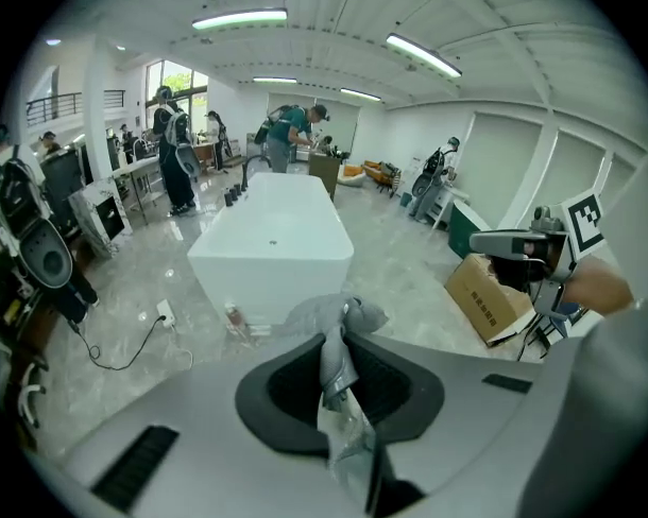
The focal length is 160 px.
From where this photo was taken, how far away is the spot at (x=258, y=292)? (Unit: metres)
About 0.77 m
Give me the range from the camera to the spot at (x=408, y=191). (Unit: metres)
About 3.68 m
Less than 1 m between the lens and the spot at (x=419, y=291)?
Nope
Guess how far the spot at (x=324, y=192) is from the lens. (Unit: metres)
About 1.37 m
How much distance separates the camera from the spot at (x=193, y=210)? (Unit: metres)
About 1.93 m
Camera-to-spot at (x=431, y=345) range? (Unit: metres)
About 0.99 m
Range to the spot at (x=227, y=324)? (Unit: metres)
About 0.91 m
